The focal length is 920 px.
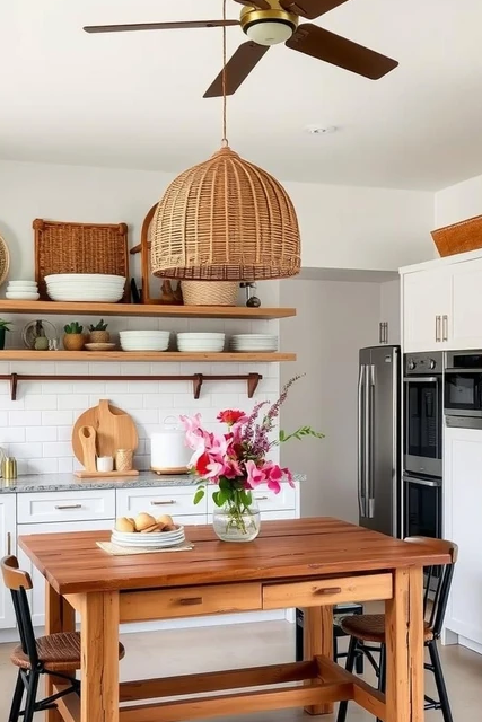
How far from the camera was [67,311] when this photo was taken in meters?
5.40

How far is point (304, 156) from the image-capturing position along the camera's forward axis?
212 inches

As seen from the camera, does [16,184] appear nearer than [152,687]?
No

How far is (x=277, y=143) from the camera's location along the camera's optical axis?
5127 millimetres

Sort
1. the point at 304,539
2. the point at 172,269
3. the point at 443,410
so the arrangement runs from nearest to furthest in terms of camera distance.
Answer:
1. the point at 172,269
2. the point at 304,539
3. the point at 443,410

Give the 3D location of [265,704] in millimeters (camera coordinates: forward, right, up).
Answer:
(3449, 95, -1312)

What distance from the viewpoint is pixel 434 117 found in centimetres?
460

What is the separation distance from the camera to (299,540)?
364cm

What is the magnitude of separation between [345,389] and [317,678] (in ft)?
15.3

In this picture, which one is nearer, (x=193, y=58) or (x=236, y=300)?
(x=193, y=58)

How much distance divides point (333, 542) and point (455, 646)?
1843 mm

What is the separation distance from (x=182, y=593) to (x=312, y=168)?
11.0 feet

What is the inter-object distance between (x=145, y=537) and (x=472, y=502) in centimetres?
215

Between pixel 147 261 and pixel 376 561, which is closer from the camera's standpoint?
pixel 376 561

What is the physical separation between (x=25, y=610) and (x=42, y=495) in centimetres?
191

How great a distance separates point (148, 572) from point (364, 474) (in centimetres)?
394

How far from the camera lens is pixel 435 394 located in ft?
17.2

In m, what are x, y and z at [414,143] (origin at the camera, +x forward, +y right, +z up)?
(5.10, 0.95, 1.19)

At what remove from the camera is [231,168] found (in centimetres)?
297

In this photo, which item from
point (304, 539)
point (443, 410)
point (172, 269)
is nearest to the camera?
point (172, 269)

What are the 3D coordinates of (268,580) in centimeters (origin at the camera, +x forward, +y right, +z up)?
(320, 10, -77)

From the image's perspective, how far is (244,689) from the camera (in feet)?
13.7

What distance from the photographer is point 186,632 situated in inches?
210
